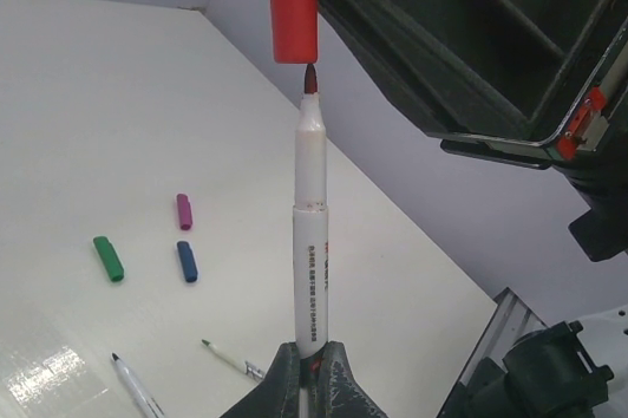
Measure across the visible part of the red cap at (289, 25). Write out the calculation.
Actual span ≈ 1.1 cm
Endpoints: (272, 25), (316, 25)
Span in pixels = 316 - 272 = 44 px
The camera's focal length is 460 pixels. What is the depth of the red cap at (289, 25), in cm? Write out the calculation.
Depth = focal length · actual span / span in pixels = 460 · 1.1 / 44 = 11.5 cm
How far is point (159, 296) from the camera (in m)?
0.391
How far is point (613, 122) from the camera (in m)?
0.128
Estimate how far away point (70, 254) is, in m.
0.370
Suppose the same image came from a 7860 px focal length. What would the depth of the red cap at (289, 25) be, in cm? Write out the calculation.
Depth = focal length · actual span / span in pixels = 7860 · 1.1 / 44 = 196.5 cm
